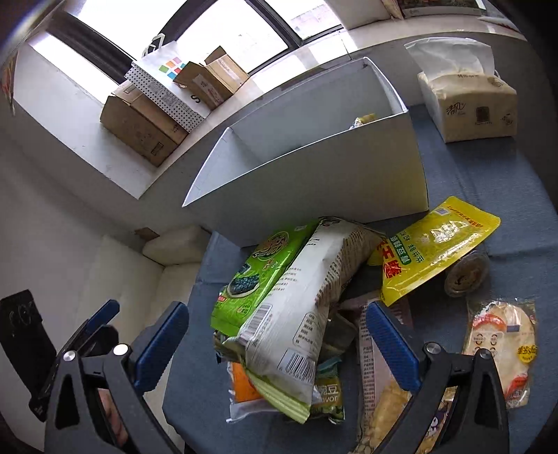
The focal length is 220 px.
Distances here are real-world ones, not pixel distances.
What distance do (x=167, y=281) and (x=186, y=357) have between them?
924mm

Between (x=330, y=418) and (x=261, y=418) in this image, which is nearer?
(x=330, y=418)

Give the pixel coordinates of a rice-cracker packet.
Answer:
(502, 342)

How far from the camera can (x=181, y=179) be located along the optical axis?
61.0 cm

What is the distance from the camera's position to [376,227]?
0.714 feet

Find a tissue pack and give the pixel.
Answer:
(467, 105)

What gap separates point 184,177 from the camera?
0.596 metres

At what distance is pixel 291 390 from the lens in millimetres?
108

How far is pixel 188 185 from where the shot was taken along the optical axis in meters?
0.634

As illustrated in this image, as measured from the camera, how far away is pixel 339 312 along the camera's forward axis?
18.9 centimetres

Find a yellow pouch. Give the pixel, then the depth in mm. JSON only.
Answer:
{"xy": [436, 244], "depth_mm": 138}

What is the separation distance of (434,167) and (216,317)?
303 millimetres

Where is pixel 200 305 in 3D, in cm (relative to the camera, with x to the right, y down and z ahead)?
(-12.8, 10.9, 34.5)

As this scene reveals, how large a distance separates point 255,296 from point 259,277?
0.081 feet

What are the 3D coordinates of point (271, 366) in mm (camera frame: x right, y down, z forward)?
(-2, 74, 113)

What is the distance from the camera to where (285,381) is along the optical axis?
0.109 meters

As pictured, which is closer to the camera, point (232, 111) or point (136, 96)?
point (232, 111)

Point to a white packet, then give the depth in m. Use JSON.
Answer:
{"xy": [307, 307], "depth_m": 0.131}

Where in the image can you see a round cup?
(466, 274)

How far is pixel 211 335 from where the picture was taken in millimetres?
293

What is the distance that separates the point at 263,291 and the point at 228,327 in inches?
1.89

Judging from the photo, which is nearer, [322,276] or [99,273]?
[322,276]
